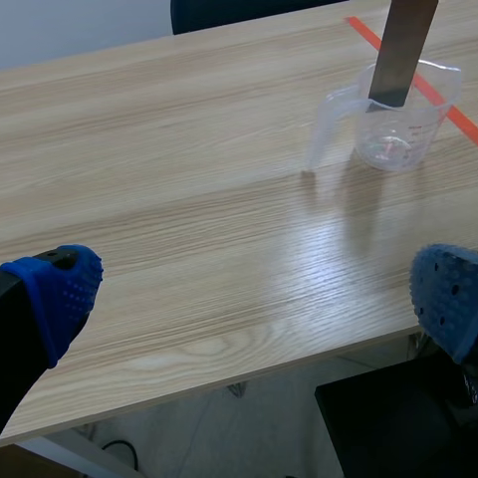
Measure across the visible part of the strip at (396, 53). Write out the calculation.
Real span ≈ 3.8 cm
Endpoints: (379, 48), (419, 61)
Span in pixels = √((419 - 379)² + (61 - 48)²) = 42 px
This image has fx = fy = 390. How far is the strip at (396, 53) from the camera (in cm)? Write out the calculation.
Depth = focal length × real span / span in pixels = 390 × 3.8 / 42 = 35.3 cm
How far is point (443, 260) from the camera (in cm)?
9.5
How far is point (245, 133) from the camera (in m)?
0.48
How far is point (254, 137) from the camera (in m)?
0.48
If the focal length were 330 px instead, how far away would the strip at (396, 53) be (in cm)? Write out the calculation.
Depth = focal length × real span / span in pixels = 330 × 3.8 / 42 = 29.9 cm
